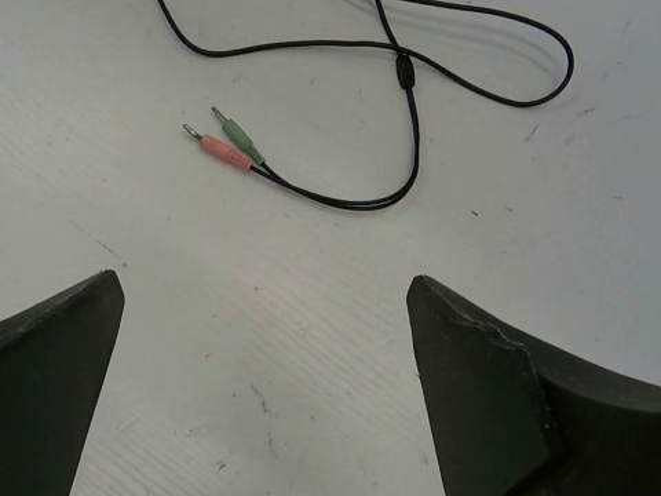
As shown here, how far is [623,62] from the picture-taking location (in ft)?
1.216

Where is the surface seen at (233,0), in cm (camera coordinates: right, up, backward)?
(-6.4, 16.3, -34.4)

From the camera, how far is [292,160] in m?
0.317

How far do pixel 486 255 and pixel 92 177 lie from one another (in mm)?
230

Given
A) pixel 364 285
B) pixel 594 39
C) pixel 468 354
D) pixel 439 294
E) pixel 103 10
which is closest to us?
pixel 468 354

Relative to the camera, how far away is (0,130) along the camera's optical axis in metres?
0.297

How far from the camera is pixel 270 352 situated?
28.4 centimetres

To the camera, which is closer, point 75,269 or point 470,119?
point 75,269

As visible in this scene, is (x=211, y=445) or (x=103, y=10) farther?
(x=103, y=10)

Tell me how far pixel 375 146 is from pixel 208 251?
11.8cm

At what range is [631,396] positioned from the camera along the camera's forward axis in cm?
7.3

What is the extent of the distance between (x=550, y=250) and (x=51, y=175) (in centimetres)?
29.1

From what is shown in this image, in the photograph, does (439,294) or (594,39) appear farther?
(594,39)

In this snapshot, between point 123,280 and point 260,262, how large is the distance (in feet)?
0.246

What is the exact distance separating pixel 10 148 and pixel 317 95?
18.4cm

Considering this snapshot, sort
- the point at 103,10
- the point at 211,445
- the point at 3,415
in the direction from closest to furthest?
1. the point at 3,415
2. the point at 211,445
3. the point at 103,10

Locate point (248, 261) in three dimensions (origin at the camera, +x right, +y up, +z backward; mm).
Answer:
(-45, -7, -296)

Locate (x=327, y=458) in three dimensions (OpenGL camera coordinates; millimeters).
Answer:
(-2, -105, -273)

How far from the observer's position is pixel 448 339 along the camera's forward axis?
0.394 ft

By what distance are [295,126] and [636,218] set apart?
0.699ft

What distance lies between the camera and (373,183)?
1.050 feet

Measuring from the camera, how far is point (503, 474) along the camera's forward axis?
91 millimetres

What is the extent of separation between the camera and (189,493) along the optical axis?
259 millimetres
